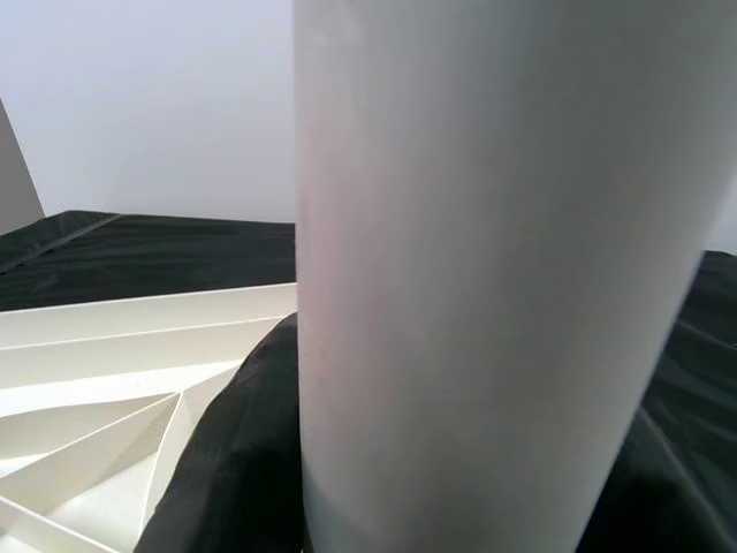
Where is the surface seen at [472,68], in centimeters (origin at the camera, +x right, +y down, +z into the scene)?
(0.9, -1.8, 4.2)

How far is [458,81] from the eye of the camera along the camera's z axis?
43 millimetres

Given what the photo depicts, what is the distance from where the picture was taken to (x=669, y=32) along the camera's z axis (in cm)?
3.9

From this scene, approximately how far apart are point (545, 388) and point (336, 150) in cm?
3.7

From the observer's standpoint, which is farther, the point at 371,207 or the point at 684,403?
the point at 684,403

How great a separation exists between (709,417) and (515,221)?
12.81 inches

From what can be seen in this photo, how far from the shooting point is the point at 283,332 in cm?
7.4

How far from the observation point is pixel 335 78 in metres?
0.050

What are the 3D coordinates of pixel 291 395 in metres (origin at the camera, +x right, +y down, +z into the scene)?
(-0.010, 0.017, 0.062)

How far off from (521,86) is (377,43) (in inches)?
0.58

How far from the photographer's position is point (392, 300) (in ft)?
0.177

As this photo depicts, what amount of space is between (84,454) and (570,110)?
0.925ft

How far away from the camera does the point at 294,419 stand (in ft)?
0.198

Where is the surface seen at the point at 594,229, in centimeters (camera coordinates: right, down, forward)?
(2.2, -0.4, 4.6)

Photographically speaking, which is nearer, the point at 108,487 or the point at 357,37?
the point at 357,37

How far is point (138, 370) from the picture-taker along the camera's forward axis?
319 mm

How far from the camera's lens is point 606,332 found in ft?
0.167

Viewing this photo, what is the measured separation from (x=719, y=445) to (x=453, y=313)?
1.002 feet

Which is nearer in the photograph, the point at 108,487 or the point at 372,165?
the point at 372,165

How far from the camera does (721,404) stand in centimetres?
29.6

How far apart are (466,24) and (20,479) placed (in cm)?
28.7
